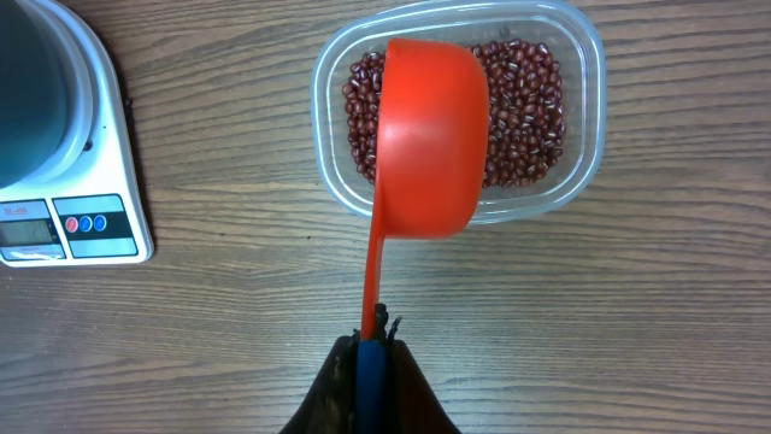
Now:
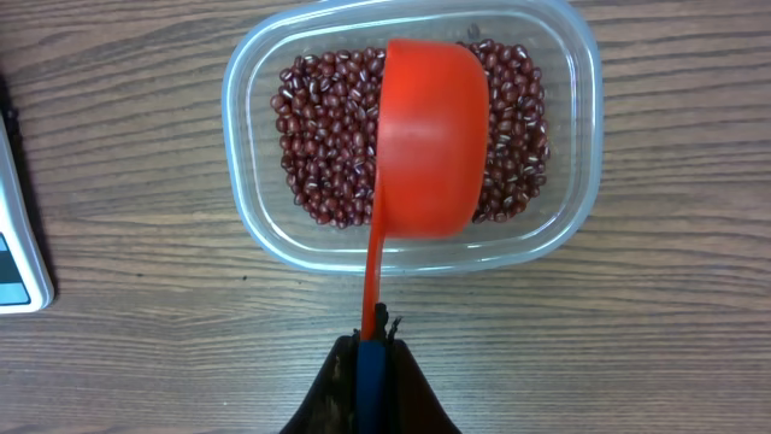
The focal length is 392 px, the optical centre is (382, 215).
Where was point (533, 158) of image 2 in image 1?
[552, 134]
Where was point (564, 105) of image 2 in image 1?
[577, 92]
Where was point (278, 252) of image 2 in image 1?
[349, 204]
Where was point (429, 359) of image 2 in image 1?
[462, 309]
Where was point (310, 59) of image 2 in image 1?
[374, 55]
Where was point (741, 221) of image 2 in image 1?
[735, 191]
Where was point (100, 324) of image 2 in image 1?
[188, 275]
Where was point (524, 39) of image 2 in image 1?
[546, 38]
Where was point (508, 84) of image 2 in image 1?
[533, 75]
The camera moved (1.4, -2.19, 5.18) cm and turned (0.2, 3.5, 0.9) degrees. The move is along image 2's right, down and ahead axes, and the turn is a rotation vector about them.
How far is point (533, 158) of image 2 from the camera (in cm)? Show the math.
Same point in image 1: (552, 134)
Lens distortion: small
Without the rotation = (552, 134) rotated by (-0.2, -3.5, -0.9) degrees = (523, 135)
Parallax in y = 135 − 158 = -23 px
Pixels from centre = 135 − 215 = -80 px
Depth = (focal length × move down − pixels from centre × move ahead) ÷ parallax = (392 × (-2.19) − (-80) × 5.18) ÷ (-23) = (-858.48 − (-414.4)) ÷ (-23) = -444.08 ÷ (-23) = 19.3 cm
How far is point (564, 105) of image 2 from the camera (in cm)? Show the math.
Same point in image 1: (577, 92)
Lens distortion: small
Without the rotation = (577, 92) rotated by (-0.2, -3.5, -0.9) degrees = (546, 94)
Parallax in x = 546 − 564 = -18 px
Pixels from centre = 546 − 382 = 164 px
Depth = (focal length × move right − pixels from centre × move ahead) ÷ parallax = (392 × 1.4 − 164 × 5.18) ÷ (-18) = (548.8 − 849.52) ÷ (-18) = -300.72 ÷ (-18) = 16.7 cm
